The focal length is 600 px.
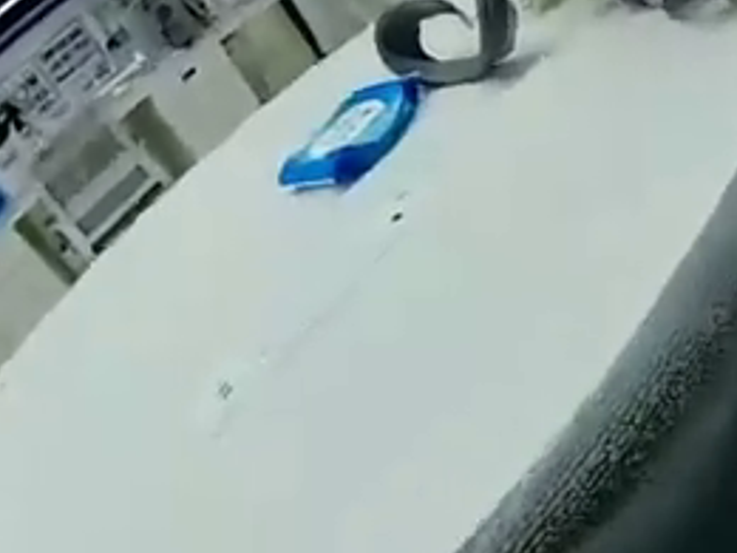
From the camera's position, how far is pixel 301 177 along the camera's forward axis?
643mm

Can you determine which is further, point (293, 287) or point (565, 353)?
point (293, 287)

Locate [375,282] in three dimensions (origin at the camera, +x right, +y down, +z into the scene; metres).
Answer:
(0.005, 0.004, 0.460)

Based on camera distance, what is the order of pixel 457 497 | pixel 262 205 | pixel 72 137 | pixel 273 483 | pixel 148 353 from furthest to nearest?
pixel 72 137 > pixel 262 205 > pixel 148 353 > pixel 273 483 > pixel 457 497

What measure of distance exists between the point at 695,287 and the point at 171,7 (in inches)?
147.59

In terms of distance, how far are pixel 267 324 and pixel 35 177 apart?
7.956 feet

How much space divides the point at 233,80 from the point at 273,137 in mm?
2021

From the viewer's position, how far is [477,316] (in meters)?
0.374

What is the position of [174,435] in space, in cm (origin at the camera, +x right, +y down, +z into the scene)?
(-15.9, 12.2, 45.4)

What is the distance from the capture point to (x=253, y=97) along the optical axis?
2.767 meters

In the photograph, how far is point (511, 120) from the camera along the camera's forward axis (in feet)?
1.793

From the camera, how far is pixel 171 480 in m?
0.415

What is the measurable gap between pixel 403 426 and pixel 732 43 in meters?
0.473

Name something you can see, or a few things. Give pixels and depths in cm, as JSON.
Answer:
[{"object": "white tabletop", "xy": [219, 423], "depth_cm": 43.3}]

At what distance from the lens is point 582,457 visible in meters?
0.118

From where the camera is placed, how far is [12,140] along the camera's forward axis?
2910 millimetres

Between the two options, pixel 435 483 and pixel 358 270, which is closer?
pixel 435 483

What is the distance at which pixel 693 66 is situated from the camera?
18.54 inches
